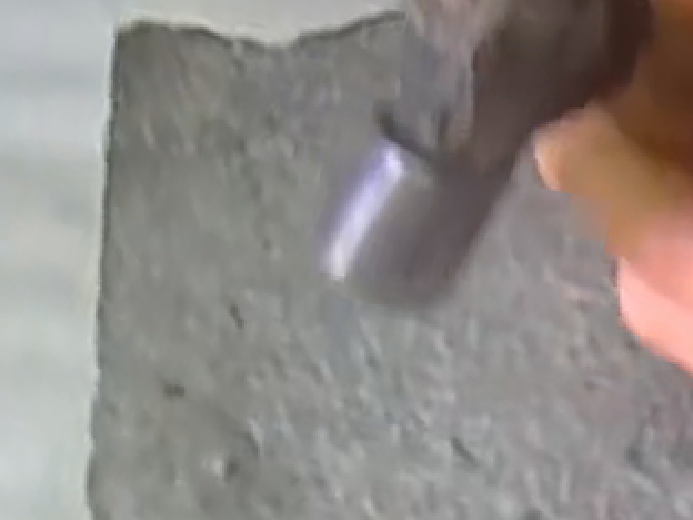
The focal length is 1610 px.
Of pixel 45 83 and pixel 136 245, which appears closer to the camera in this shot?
pixel 136 245

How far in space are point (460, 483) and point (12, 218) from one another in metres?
0.131

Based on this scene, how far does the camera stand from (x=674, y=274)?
0.652ft

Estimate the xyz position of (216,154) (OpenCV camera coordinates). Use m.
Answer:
(-0.024, -0.019, 0.296)

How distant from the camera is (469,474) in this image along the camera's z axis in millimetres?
270

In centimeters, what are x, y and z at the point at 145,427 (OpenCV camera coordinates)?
(-3.4, 2.9, 27.3)

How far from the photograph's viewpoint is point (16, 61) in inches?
14.48

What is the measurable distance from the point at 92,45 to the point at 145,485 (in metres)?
0.135

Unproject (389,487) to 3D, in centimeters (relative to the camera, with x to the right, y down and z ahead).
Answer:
(0.7, 3.8, 26.9)

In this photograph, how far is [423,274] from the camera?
18.6cm

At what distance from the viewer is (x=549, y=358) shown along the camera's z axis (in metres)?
0.280

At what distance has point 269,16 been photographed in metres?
0.366

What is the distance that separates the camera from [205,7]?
0.370 metres

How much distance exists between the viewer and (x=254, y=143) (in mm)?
296

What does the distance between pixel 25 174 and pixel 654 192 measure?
19.3cm

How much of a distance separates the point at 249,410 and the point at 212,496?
0.017 m

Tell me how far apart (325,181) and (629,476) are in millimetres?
75

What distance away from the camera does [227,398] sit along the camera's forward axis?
0.275m

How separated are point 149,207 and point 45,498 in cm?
7.1
